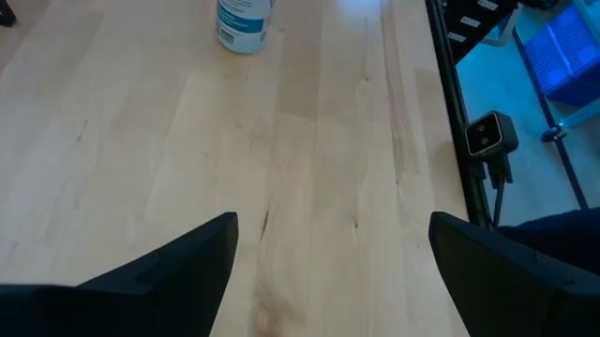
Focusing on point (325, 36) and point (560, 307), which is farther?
point (325, 36)

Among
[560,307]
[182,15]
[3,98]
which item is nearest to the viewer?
[560,307]

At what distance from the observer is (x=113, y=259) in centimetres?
22.1

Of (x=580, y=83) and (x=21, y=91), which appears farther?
(x=580, y=83)

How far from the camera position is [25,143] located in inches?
9.30

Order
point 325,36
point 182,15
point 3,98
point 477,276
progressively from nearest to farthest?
1. point 477,276
2. point 3,98
3. point 182,15
4. point 325,36

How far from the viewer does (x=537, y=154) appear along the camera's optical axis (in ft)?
5.913

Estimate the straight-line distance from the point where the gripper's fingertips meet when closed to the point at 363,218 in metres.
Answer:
0.198

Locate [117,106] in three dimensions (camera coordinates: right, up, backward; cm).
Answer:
(-16.7, 5.9, -27.2)

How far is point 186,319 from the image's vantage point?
7.1 centimetres

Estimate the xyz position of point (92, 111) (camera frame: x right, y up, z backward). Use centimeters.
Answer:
(-18.4, 5.2, -26.3)

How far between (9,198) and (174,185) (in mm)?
111

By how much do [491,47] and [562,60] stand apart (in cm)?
43.1

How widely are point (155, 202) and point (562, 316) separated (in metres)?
0.255

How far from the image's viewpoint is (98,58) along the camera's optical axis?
0.286 m

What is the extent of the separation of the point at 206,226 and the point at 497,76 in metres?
2.455

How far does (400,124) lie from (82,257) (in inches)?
13.46

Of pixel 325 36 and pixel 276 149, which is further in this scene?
pixel 325 36

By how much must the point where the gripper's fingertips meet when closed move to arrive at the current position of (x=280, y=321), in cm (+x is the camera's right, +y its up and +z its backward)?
(-2.8, -9.9, -12.9)

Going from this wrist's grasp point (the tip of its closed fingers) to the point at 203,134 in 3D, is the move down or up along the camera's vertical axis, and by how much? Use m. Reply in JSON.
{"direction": "up", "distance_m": 0.054}

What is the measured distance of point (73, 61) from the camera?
0.277m

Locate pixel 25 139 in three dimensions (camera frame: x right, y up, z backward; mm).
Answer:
(-219, 26, -237)

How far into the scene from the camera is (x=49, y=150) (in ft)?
0.784

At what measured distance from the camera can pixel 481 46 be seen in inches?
84.60

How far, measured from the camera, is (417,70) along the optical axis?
429 millimetres

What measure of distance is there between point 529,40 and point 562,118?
70.3 cm

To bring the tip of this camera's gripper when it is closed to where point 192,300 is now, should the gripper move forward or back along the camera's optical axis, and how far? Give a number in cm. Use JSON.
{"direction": "back", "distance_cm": 3.5}
